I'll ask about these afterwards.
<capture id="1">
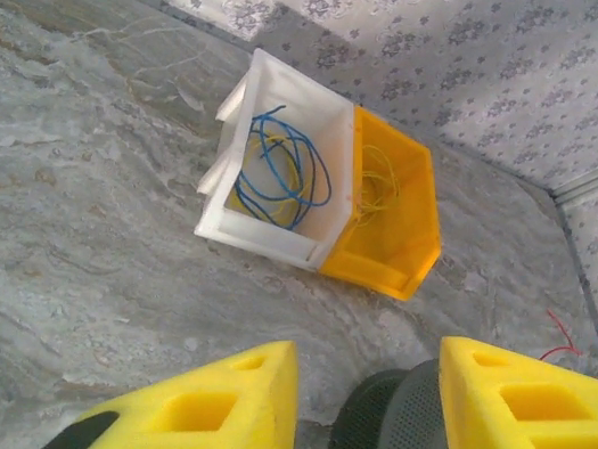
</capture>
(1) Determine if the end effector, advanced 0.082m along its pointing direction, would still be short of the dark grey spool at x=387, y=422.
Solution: yes
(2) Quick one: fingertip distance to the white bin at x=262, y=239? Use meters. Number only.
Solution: 0.308
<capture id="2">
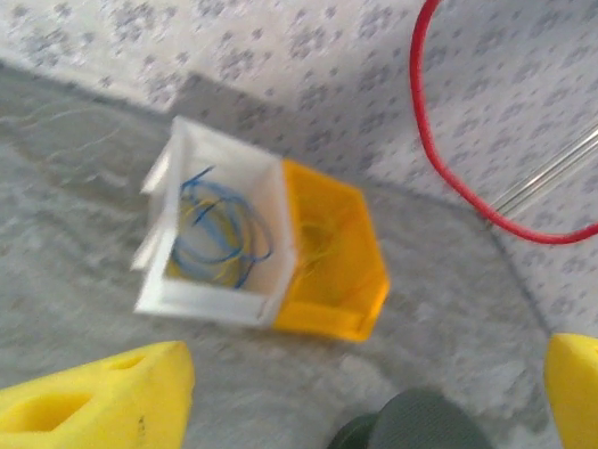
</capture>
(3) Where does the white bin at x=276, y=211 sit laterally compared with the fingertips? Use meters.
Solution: left by 0.088
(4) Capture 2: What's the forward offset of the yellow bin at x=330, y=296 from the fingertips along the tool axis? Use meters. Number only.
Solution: 0.354
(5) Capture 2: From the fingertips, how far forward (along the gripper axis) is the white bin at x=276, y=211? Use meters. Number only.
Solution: 0.330
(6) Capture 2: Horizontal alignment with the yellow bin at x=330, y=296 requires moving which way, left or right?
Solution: left
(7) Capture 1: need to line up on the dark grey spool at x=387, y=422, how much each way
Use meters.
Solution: right by 0.020, down by 0.245
